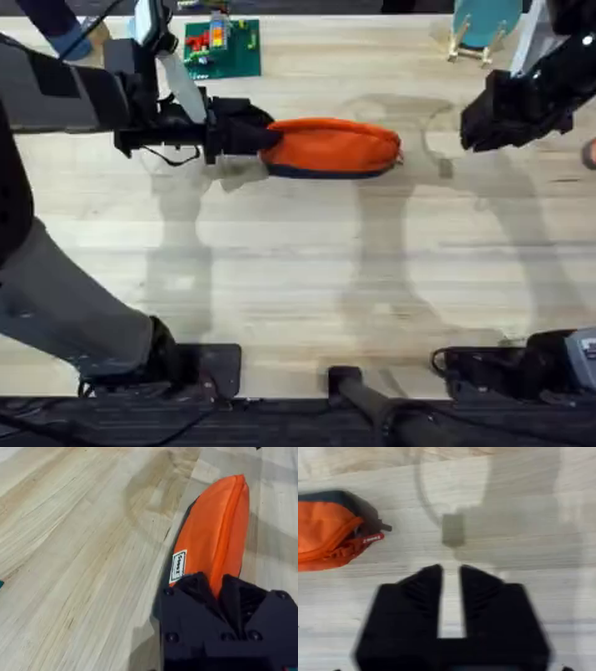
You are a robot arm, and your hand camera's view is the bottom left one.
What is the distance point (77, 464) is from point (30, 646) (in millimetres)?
297

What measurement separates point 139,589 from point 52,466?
257 millimetres

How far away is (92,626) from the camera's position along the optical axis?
0.765 ft

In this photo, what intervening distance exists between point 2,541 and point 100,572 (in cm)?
12.2

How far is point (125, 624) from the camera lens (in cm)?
24.0

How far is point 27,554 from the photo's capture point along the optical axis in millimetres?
269

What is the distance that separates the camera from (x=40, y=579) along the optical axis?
25.3 cm

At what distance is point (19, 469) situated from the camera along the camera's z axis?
35.3 cm

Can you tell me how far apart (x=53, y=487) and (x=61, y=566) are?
0.142 m

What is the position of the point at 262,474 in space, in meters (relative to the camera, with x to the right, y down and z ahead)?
(0.242, -0.181, 0.478)

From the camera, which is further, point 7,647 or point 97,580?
point 97,580

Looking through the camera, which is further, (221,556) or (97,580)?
(97,580)

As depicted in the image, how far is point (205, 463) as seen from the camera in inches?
18.19

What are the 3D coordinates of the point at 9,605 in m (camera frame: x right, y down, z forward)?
(-0.141, 0.047, 0.231)

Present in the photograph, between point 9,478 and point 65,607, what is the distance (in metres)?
0.226

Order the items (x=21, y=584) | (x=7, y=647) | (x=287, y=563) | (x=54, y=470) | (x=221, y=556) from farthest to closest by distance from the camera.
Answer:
(x=54, y=470) > (x=287, y=563) > (x=21, y=584) > (x=7, y=647) > (x=221, y=556)

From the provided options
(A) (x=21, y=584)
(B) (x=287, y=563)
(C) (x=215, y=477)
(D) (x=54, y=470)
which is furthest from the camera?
(C) (x=215, y=477)

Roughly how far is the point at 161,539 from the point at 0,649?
0.717 feet

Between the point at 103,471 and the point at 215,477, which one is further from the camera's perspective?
the point at 215,477

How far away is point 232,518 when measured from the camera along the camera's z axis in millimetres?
206

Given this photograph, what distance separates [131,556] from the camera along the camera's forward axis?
0.294m

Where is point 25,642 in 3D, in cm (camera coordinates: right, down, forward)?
(-11.6, 7.8, 21.4)

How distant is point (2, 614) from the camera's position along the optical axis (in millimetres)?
226
